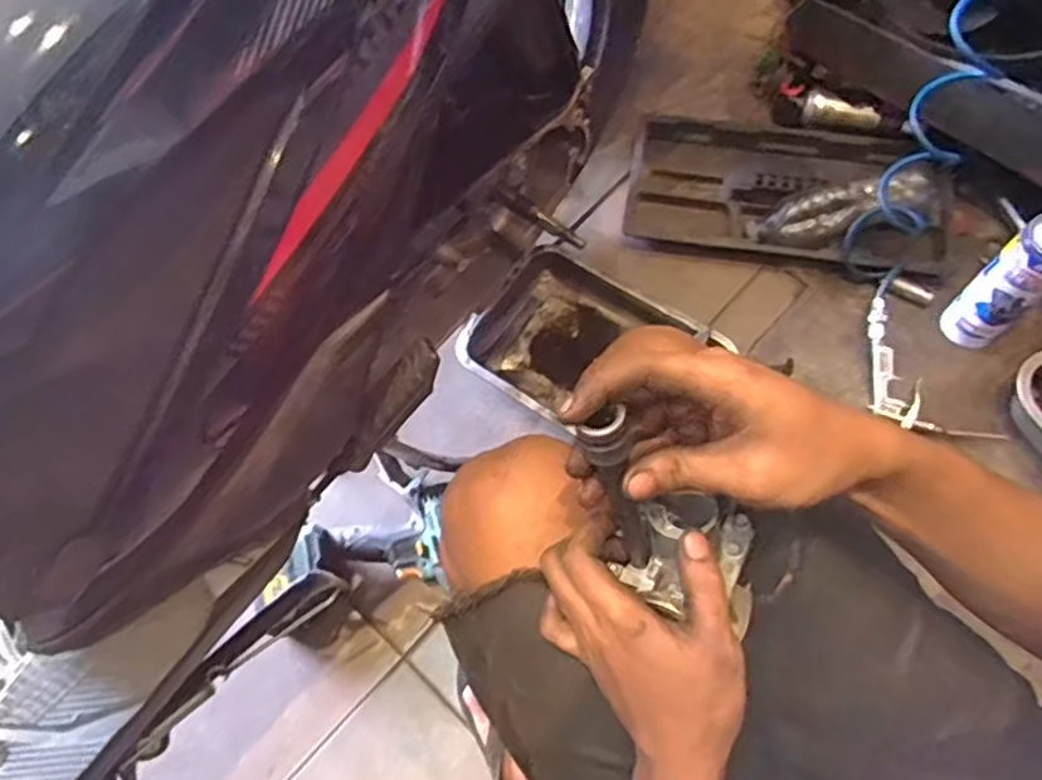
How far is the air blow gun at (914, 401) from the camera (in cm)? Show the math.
Opposite edges: (876, 291), (1008, 441)
True span ≈ 25.1 cm
Apparent span = √((1008 − 876)² + (441 − 291)²) = 200 px
Focal length ≈ 740 px
Depth = focal length × true span ÷ apparent span = 740 × 25.1 ÷ 200 = 92.9 cm
